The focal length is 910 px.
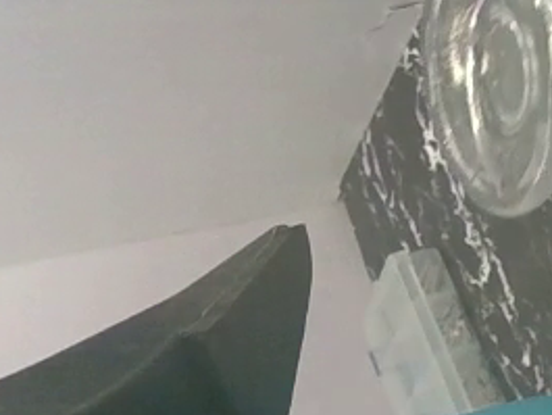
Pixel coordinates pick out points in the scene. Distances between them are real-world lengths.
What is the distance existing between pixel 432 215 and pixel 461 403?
0.164m

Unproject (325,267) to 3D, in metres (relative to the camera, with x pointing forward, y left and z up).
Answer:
(1.034, -0.060, -0.067)

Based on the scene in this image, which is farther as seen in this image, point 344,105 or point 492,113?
point 344,105

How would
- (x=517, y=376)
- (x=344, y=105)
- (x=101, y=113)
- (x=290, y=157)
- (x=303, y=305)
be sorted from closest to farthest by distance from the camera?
(x=303, y=305), (x=517, y=376), (x=101, y=113), (x=344, y=105), (x=290, y=157)

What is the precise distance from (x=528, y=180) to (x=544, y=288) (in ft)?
1.607

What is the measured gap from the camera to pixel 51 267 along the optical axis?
39.16 inches

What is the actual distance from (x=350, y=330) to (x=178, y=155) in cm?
28.5

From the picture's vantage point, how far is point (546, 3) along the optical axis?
0.474 ft

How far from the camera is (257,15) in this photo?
702mm

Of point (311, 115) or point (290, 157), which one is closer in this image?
point (311, 115)

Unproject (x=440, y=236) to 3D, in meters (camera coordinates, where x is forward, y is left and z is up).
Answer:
(0.779, -0.143, -0.026)

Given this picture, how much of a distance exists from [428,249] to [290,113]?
0.182m

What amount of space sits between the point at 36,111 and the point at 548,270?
41.4 centimetres

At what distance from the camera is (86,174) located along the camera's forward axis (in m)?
0.863

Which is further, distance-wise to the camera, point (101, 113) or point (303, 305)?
point (101, 113)

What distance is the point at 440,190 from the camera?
2.501ft

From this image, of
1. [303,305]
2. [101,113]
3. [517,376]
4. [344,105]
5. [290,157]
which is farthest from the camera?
[290,157]

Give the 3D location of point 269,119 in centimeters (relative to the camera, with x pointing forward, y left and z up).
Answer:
(85.1, 0.3, 8.1)

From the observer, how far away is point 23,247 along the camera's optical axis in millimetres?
965

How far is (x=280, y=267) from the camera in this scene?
0.438ft

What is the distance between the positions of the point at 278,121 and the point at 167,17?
20.4 cm

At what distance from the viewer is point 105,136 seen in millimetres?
811

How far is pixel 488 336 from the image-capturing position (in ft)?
2.370
